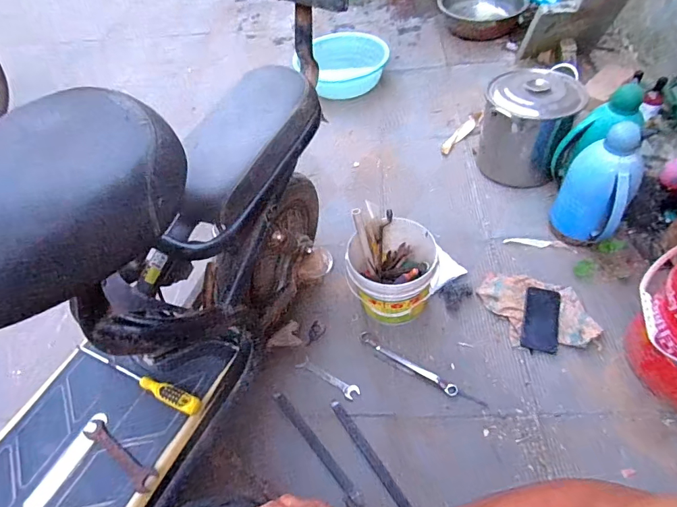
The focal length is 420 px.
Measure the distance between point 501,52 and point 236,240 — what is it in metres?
1.835

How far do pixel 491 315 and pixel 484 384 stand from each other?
6.87 inches

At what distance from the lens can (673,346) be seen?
759mm

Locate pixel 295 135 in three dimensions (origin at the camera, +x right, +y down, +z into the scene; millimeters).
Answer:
(-71, -198, 700)

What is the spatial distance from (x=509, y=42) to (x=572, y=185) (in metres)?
1.298

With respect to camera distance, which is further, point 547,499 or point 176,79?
point 176,79

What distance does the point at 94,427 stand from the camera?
0.650 m

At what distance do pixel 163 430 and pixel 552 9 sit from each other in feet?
6.093

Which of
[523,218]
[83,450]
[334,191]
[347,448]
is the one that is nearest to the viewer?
[83,450]

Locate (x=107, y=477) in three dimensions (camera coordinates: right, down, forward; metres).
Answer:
(-0.331, 0.323, 0.614)

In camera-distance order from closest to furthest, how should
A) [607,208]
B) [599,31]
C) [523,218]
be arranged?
1. [607,208]
2. [523,218]
3. [599,31]

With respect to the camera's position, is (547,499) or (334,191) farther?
(334,191)

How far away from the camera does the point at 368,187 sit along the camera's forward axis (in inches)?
54.40

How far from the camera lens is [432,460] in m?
0.813

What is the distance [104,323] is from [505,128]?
3.728 ft

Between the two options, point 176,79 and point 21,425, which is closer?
point 21,425

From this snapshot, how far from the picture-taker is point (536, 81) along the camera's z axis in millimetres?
1150

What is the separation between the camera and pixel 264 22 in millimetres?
2384

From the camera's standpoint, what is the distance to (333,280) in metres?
1.083

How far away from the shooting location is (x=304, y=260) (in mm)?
939

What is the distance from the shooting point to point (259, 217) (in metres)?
0.683

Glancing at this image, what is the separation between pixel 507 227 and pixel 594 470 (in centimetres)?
63.4

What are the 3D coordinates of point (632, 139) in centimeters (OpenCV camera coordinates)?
(65.2, -25.4, 90.2)
